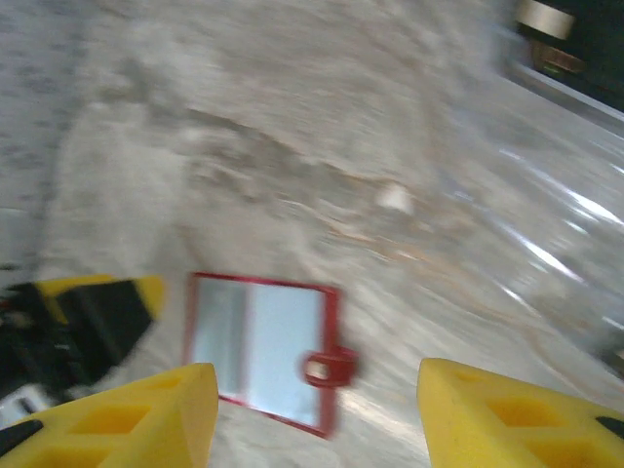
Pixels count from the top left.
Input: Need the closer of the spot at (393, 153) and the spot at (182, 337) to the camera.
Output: the spot at (393, 153)
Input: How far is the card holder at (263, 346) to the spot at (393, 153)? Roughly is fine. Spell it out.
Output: eighteen centimetres
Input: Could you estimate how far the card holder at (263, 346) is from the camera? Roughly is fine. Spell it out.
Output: thirty centimetres
